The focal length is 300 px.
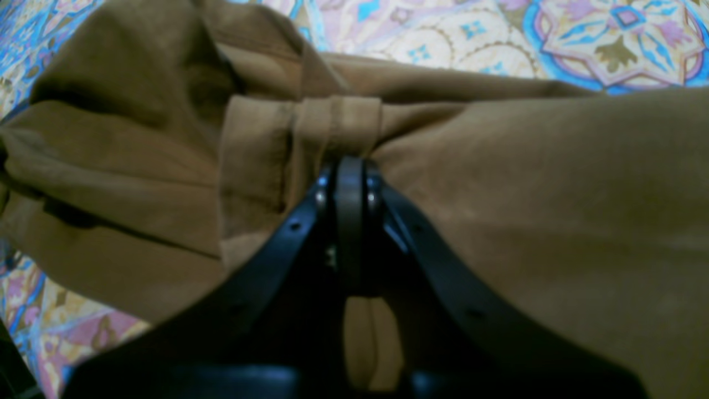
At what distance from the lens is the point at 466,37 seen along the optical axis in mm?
156

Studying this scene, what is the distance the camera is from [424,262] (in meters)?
0.070

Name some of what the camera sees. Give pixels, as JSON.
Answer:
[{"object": "t-shirt", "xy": [527, 210]}]

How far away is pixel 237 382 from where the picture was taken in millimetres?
38

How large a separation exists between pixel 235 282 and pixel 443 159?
8.6cm

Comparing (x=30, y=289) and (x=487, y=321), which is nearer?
(x=487, y=321)

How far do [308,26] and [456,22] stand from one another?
3.41 inches

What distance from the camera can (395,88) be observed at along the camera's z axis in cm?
13.0

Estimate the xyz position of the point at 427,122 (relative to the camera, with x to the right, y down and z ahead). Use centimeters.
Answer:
(3.0, -3.1, 12.2)

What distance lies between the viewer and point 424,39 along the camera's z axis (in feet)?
0.534

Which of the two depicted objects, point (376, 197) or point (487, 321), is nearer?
point (487, 321)

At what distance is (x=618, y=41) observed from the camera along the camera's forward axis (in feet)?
0.446

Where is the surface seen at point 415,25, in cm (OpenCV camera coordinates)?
(3.4, -9.6, 16.7)

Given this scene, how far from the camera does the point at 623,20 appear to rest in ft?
0.455

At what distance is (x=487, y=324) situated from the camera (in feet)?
0.180

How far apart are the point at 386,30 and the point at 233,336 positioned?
0.568ft

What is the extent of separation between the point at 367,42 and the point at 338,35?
2.0 centimetres

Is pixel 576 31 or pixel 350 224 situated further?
pixel 576 31
